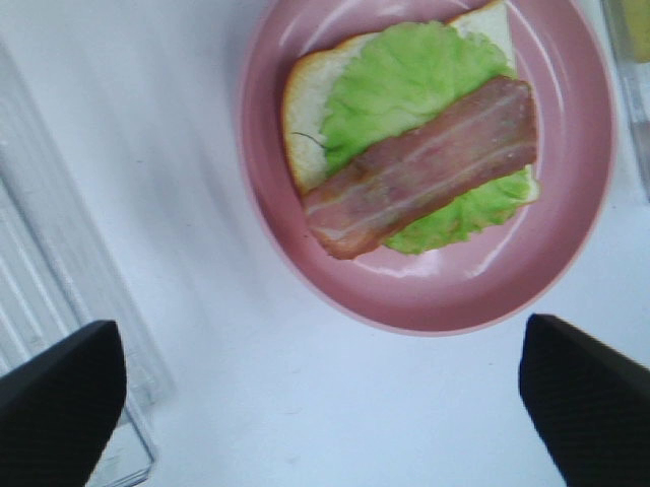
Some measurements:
Estimate the distance from the camera to the bacon strip seen at column 409, row 175.
Options: 94.1 centimeters | 25.4 centimeters | 181.1 centimeters | 48.9 centimeters
-> 25.4 centimeters
From the image, estimate how long the bacon strip seen at column 409, row 175 really is.
Options: 32.1 centimeters | 13.2 centimeters | 20.6 centimeters
-> 13.2 centimeters
The bacon strip seen at column 409, row 175 — how wide is it in reality?
Options: 2.2 centimeters | 0.6 centimeters | 1.1 centimeters | 4.3 centimeters
-> 4.3 centimeters
what is distance between the lettuce leaf seen at column 416, row 68 and the plate seen at column 457, row 288
Options: 53.8 centimeters | 25.9 centimeters | 12.5 centimeters
-> 12.5 centimeters
What's the distance from my viewpoint to the sandwich seen at column 409, row 131?
Options: 25.4 centimeters | 46.0 centimeters
-> 25.4 centimeters
